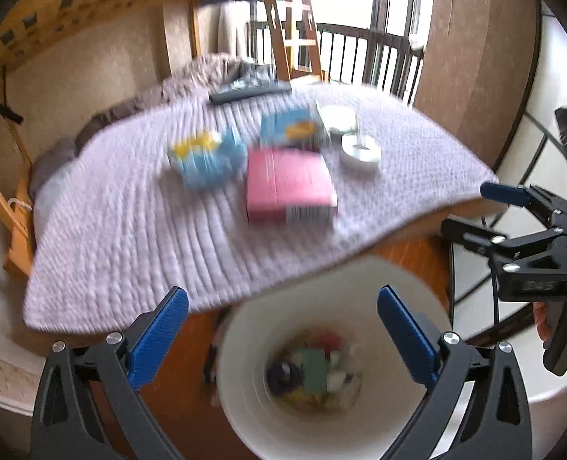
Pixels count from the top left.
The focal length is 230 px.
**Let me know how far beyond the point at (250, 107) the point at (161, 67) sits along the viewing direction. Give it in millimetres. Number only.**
1399

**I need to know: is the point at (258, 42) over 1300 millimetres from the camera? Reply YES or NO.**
YES.

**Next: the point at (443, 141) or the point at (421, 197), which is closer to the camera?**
point at (421, 197)

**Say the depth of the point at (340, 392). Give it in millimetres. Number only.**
334

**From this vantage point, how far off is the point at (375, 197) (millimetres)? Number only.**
210

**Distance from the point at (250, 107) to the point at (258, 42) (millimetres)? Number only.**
2639

